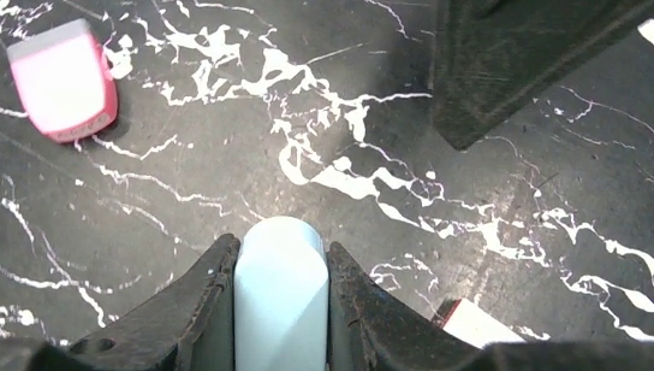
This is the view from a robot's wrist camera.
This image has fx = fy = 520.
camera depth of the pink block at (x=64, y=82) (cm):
24.3
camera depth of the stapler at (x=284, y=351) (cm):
11.9
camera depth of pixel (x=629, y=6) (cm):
10.8
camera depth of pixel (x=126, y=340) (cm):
7.4
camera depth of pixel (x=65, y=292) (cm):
24.0
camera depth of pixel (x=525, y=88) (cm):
12.7
